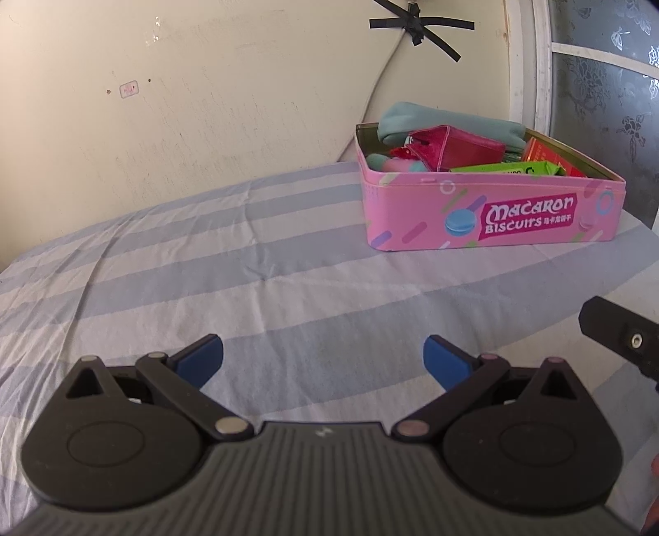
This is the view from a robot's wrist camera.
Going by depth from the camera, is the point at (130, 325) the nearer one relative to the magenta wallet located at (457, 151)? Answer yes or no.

Yes

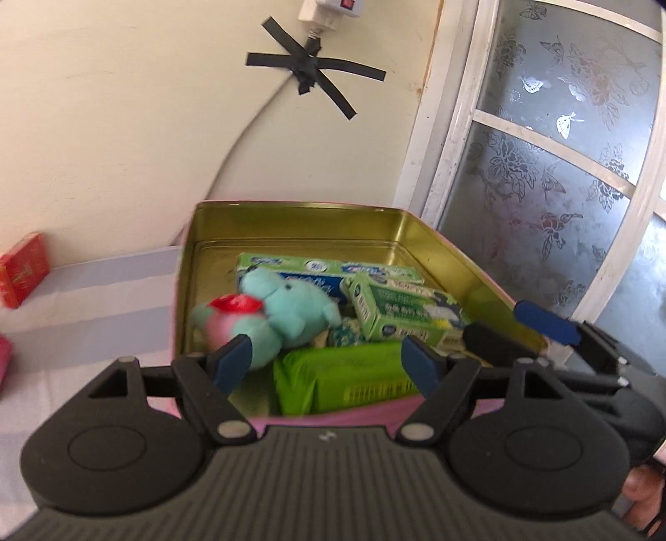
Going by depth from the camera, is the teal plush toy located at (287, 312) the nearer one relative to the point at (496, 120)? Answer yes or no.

Yes

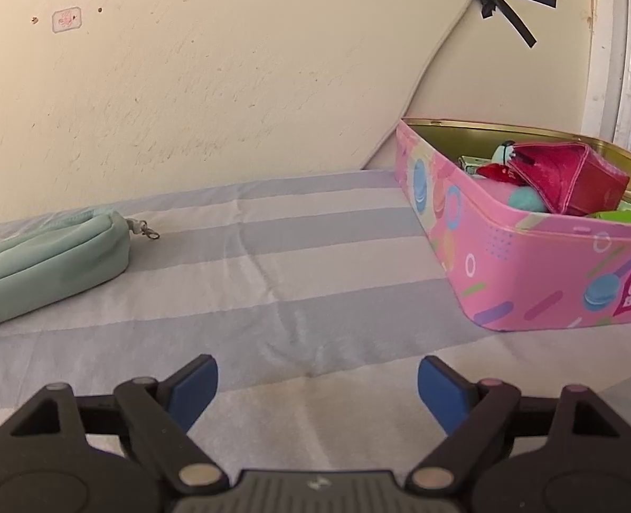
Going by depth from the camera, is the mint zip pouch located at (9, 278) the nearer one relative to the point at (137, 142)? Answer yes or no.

Yes

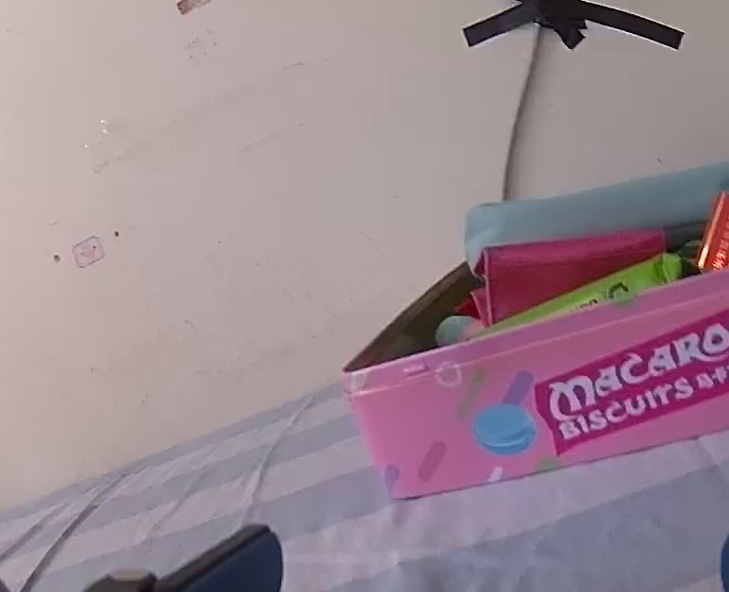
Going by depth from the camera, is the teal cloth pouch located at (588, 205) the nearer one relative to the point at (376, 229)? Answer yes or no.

Yes

